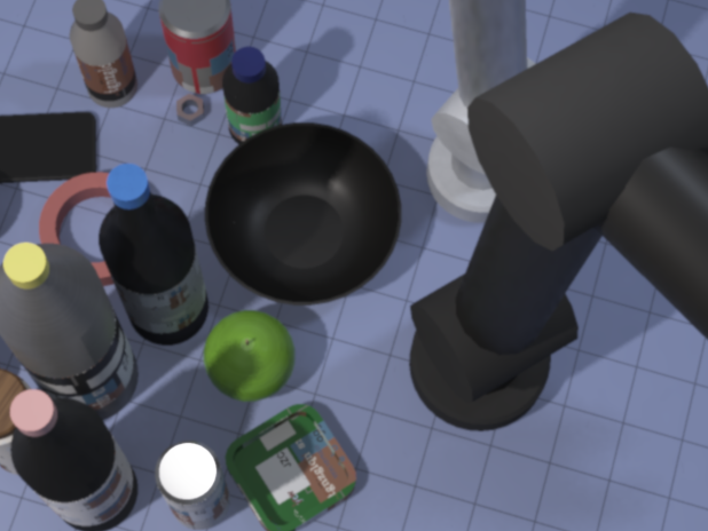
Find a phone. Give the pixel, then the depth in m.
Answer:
[22,147], 1.397 m

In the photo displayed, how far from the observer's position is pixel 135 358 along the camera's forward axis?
52.52 inches

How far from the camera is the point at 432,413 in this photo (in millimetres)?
1325

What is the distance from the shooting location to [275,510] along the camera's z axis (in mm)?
1289

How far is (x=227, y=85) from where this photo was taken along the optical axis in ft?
4.330

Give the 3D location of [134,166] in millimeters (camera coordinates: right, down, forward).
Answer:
(-163, -74, 1075)

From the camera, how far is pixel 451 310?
1.171 m

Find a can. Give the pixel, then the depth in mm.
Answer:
[193, 484], 1164 mm

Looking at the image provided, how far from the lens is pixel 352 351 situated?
1.343 metres

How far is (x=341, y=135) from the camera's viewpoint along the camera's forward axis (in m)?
1.361

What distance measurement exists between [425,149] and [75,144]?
340 mm

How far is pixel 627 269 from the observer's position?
54.17 inches

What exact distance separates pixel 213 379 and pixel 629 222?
1.882 ft

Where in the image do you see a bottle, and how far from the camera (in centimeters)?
(152, 260), 115.1 centimeters

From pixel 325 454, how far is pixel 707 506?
1.141 ft

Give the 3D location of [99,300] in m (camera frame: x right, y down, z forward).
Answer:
(-0.196, 0.027, 1.109)

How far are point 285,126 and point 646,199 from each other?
62.3 centimetres
